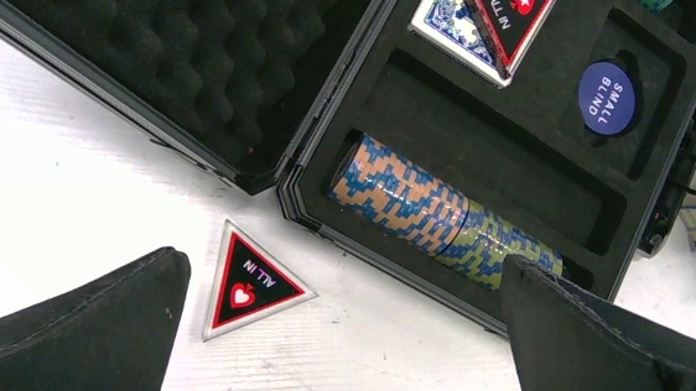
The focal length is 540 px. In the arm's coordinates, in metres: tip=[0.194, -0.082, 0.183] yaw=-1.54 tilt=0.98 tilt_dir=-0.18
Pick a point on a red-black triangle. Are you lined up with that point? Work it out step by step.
Red-black triangle: at (259, 287)
Going straight down, the gripper lands at: (266, 248)
Offset right in the image: about -0.004 m
Offset up in the image: about -0.023 m
Image right, in the arm's axes = (cos(yaw), sin(yaw)) = (cos(-1.54), sin(-1.54)) = (0.031, -1.000)
Image up, in the arm's axes = (-sin(yaw), cos(yaw)) = (1.000, 0.031)
Move = offset right * image right + offset up * image up = -0.004 * (0.031, -1.000) + (-0.023) * (1.000, 0.031) = (-0.023, 0.003) m
Goal = tip + move = (0.194, -0.082) + (-0.023, 0.003) = (0.171, -0.079) m
Length of the move = sqrt((-0.023)^2 + 0.003^2) = 0.023 m
Lined up (within 0.02 m)? 0.023 >= 0.02, so no
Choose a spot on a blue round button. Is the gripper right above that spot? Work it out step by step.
Blue round button: at (604, 87)
Going straight down, the gripper lands at: (266, 248)
Offset right in the image: about 0.212 m
Offset up in the image: about 0.106 m
Image right, in the arm's axes = (cos(yaw), sin(yaw)) = (cos(-1.54), sin(-1.54)) = (0.031, -1.000)
Image up, in the arm's axes = (-sin(yaw), cos(yaw)) = (1.000, 0.031)
Move = offset right * image right + offset up * image up = 0.212 * (0.031, -1.000) + 0.106 * (1.000, 0.031) = (0.113, -0.209) m
Goal = tip + move = (0.194, -0.082) + (0.113, -0.209) = (0.307, -0.291) m
Length of the move = sqrt(0.113^2 + (-0.209)^2) = 0.238 m
Lined up (within 0.02 m)? 0.238 >= 0.02, so no
